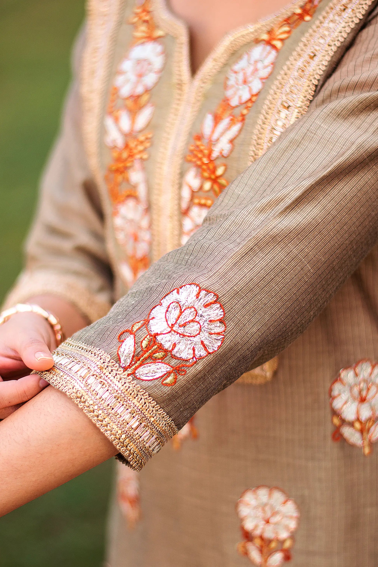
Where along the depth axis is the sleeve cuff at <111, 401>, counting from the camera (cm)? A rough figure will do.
roughly 62 cm
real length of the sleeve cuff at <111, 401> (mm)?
roughly 115 mm
